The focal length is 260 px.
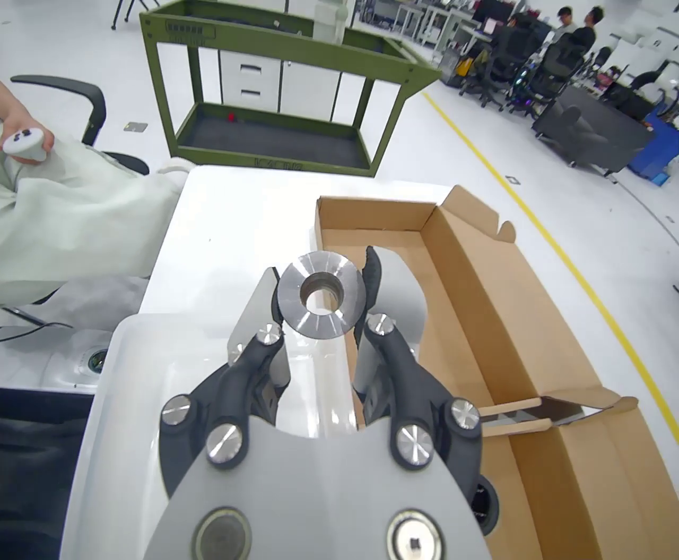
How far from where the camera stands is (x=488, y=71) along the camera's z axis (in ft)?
9.669

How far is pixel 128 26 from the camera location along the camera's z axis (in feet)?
8.660

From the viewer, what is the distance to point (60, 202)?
31.5cm

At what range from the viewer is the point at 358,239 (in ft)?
1.467

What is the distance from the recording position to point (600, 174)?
2842 mm

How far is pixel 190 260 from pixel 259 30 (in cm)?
55.1

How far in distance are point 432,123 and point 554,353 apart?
2.644m

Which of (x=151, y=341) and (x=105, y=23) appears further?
(x=105, y=23)

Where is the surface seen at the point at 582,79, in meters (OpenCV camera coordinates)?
(3.023, -2.337, 2.748)

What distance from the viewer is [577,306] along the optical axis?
1300 mm

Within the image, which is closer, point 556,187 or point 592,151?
point 556,187

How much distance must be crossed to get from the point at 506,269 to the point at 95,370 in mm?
800

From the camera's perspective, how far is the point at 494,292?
0.351 meters

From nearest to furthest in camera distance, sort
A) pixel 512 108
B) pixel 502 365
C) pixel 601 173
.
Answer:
pixel 502 365, pixel 601 173, pixel 512 108

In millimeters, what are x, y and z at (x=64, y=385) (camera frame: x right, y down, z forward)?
(-507, 215, 437)

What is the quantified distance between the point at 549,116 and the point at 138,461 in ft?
13.897

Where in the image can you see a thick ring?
[320,302]

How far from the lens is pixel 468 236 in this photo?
43.3cm
